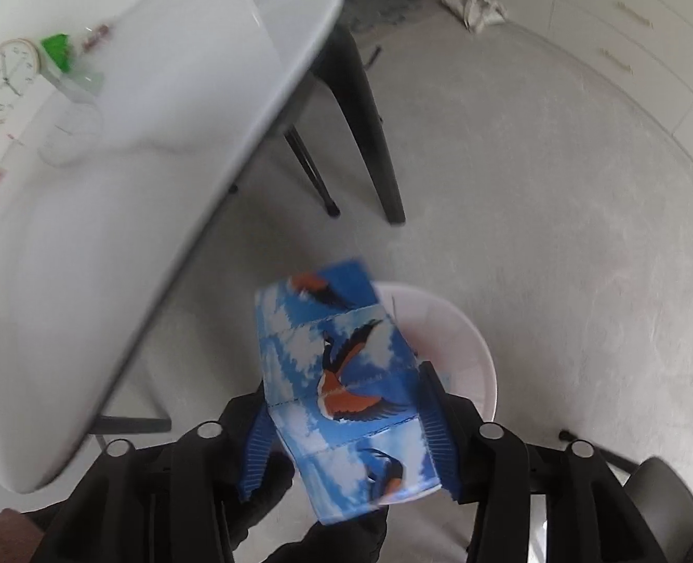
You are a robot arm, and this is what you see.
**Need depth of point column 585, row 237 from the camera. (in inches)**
Approx. 31.8 inches

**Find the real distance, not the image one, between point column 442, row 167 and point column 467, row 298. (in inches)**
Approx. 17.5 inches

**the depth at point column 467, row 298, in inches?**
Approx. 33.2 inches

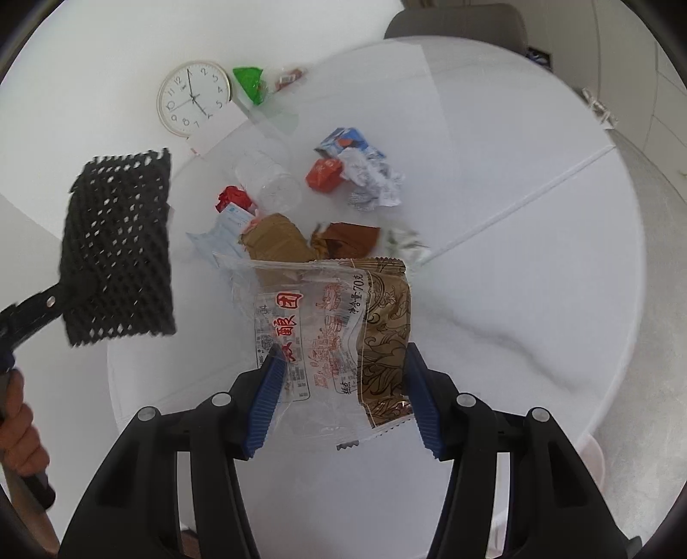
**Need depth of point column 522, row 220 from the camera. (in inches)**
Approx. 7.6 inches

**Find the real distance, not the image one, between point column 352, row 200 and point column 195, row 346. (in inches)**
Approx. 11.0 inches

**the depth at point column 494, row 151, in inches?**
Approx. 9.2 inches

